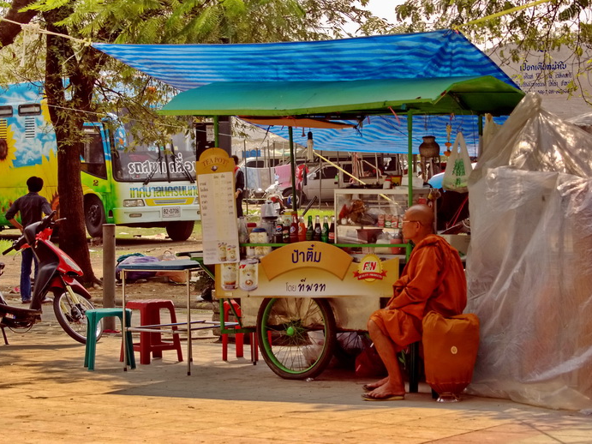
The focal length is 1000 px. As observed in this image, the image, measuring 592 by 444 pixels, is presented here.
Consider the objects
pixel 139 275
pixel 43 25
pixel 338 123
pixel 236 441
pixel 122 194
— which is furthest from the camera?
pixel 122 194

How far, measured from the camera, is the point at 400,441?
5.01 meters

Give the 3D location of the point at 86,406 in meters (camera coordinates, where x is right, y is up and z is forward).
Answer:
(-1.34, -1.19, 6.40)

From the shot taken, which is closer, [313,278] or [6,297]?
[313,278]

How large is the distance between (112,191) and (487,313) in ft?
50.5

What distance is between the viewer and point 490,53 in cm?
1334

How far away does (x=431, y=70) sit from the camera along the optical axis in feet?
26.7

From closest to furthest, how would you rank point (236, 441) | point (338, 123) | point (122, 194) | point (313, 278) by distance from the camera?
1. point (236, 441)
2. point (313, 278)
3. point (338, 123)
4. point (122, 194)

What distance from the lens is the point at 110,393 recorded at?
23.3 feet

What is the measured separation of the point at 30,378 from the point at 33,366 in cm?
66

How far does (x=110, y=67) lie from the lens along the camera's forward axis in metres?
13.4

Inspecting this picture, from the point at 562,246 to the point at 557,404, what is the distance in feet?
3.18

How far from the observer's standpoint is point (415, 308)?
21.3 feet

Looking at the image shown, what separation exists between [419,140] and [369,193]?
369cm

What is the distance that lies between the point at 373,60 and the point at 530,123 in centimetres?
147

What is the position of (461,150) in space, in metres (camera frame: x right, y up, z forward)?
(1.25, 0.54, 7.56)

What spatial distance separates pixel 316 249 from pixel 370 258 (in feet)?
1.51

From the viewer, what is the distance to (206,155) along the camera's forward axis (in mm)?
7998

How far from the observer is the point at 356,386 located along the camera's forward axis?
7.22 m

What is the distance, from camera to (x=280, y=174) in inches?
1282

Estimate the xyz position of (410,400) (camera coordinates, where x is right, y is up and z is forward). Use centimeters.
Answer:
(75, -116, 649)

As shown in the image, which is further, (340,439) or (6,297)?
(6,297)

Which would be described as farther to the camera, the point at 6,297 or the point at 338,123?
the point at 6,297
